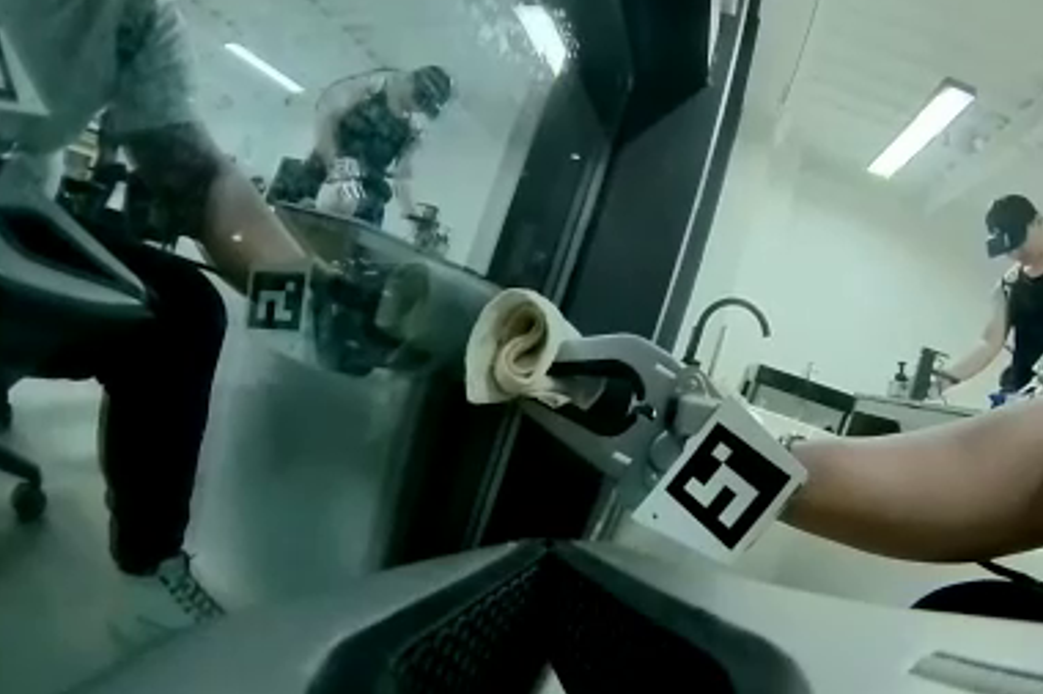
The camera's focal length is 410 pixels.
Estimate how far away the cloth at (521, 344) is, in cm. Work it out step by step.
True size ≈ 7.1 cm
Edges: (514, 399), (528, 292)
Apparent size = √((528 - 514)² + (399 - 292)²) = 108 px
Distance from the camera = focal length · true size / apparent size = 410 · 7.1 / 108 = 27.0 cm
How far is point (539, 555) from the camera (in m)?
0.097
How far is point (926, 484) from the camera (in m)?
0.223
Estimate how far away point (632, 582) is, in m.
0.081
